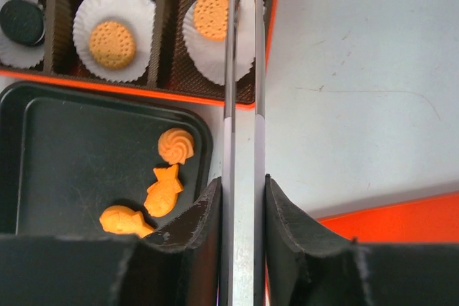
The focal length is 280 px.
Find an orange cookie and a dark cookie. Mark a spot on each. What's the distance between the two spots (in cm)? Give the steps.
Orange cookie: pixel (111, 43), depth: about 28.7 cm
Dark cookie: pixel (21, 14), depth: about 28.4 cm
Difference in the image plane: about 9.7 cm
Depth difference = 28.7 - 28.4 = 0.3 cm
Distance = sqrt(difference in the image plane^2 + depth difference^2) = sqrt(9.7^2 + 0.3^2) = 9.7 cm
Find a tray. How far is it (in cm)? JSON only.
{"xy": [76, 157], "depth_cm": 32.0}
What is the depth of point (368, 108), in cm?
30.6
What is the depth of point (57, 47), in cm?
26.6
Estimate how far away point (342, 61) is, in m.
0.300
